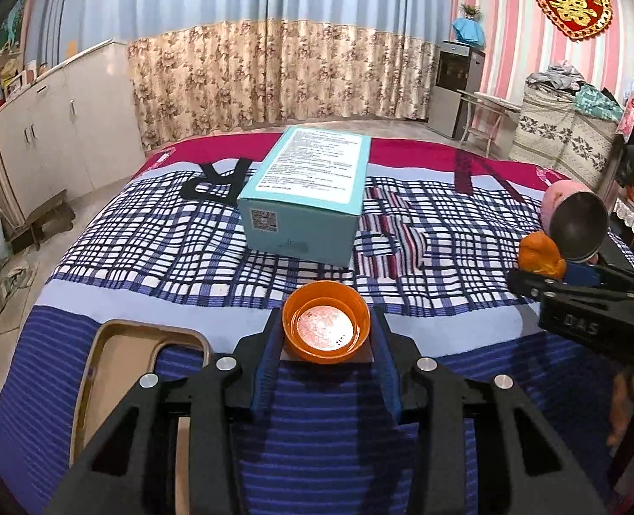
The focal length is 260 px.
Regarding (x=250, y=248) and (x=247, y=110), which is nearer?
(x=250, y=248)

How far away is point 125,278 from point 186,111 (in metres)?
2.025

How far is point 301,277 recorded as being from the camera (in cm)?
15.9

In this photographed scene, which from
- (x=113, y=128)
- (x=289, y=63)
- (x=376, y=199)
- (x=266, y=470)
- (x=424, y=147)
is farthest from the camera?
(x=289, y=63)

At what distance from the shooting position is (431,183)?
0.236 meters

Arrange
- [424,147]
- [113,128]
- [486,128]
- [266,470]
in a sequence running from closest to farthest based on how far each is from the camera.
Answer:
[266,470] → [424,147] → [113,128] → [486,128]

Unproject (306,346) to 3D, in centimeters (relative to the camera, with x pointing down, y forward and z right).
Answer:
(3.7, 10.7, -0.5)

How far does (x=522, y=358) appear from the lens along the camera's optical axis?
0.379 feet

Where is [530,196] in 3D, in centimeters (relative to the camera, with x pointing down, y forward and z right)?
(-7.0, 23.0, 25.1)

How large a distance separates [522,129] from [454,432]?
2191 mm

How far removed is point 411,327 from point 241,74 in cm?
211.5

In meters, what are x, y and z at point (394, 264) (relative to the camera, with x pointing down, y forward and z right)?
(0.005, 0.166, 0.050)

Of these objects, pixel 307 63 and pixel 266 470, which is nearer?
pixel 266 470

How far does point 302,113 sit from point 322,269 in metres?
2.249

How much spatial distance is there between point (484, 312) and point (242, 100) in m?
2.137

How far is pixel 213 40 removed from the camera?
130.6 cm

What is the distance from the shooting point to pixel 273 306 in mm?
137

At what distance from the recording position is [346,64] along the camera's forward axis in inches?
72.41

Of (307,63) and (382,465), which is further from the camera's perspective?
(307,63)

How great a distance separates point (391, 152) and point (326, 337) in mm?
233

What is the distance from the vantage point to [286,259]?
0.169 metres

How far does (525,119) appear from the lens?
1.272 metres

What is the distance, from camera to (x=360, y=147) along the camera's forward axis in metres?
0.184
